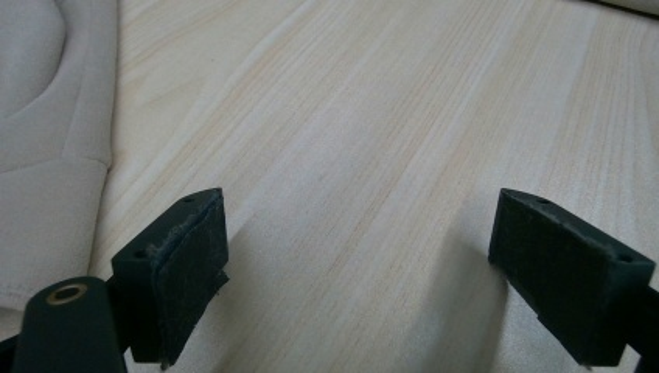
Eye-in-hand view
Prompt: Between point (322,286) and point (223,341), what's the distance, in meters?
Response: 0.032 meters

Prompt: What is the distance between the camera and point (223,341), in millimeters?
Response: 95 millimeters

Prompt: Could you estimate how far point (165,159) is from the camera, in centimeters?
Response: 12.3 centimeters

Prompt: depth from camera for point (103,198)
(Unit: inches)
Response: 4.6 inches

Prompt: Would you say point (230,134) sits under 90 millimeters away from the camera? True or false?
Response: false

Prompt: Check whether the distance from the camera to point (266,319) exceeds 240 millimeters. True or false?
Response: false

